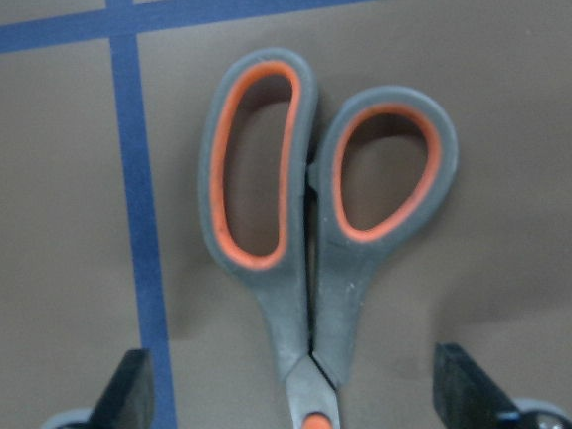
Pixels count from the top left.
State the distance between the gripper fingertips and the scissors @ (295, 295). 0.031 m
